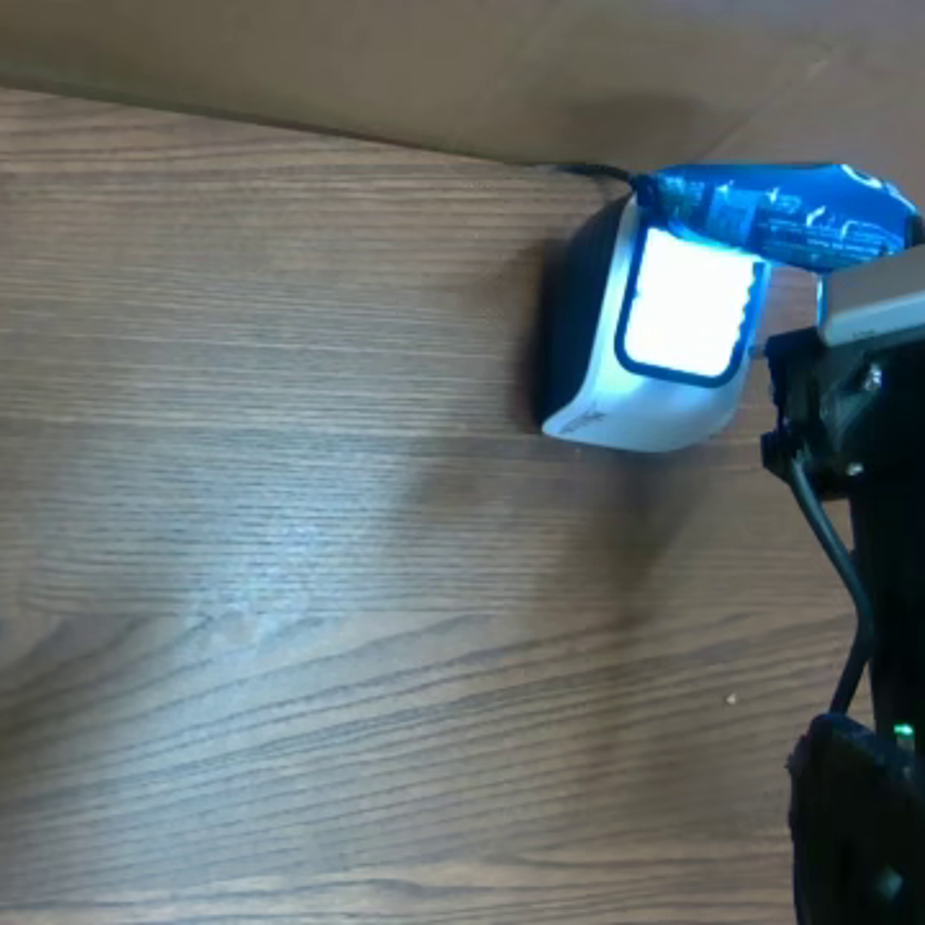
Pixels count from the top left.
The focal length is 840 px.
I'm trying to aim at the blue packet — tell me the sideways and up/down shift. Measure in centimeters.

right 18.4 centimetres, up 1.7 centimetres

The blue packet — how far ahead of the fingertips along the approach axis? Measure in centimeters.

approximately 26.3 centimetres

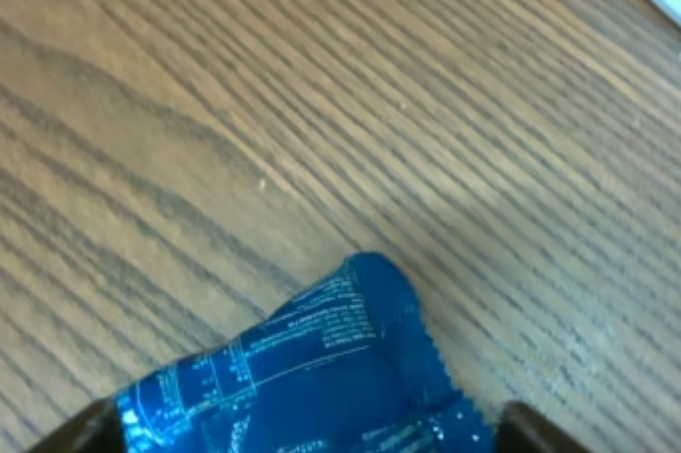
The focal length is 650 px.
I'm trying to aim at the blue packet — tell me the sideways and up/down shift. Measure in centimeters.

right 0.1 centimetres, down 2.4 centimetres

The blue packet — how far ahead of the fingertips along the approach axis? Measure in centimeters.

approximately 2.2 centimetres

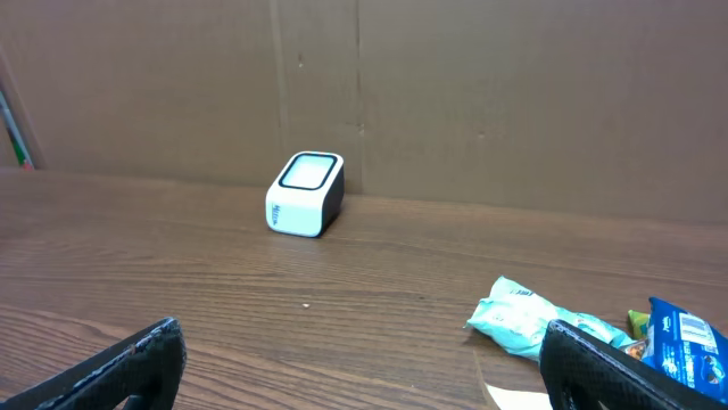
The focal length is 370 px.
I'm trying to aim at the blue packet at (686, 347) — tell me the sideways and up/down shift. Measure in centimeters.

right 21.1 centimetres, down 11.3 centimetres

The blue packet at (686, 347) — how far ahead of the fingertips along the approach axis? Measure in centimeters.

approximately 10.7 centimetres

